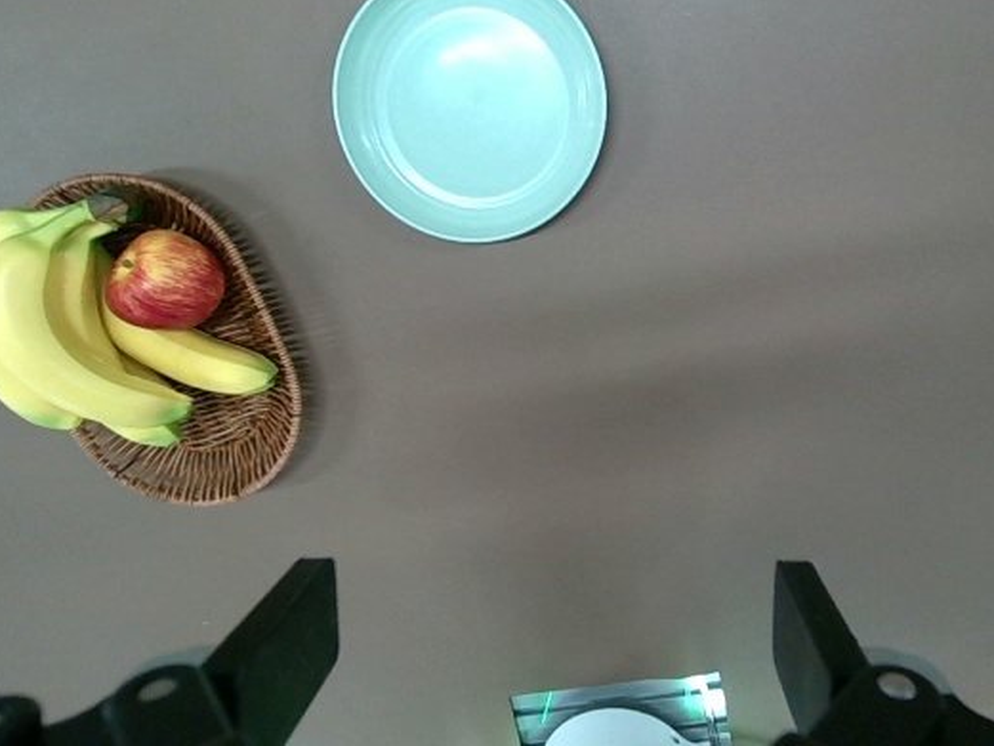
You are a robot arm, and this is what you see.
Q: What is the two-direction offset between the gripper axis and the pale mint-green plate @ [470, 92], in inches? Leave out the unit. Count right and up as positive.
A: -3.5, 7.0
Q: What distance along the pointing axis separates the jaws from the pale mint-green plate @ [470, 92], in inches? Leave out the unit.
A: 15.5
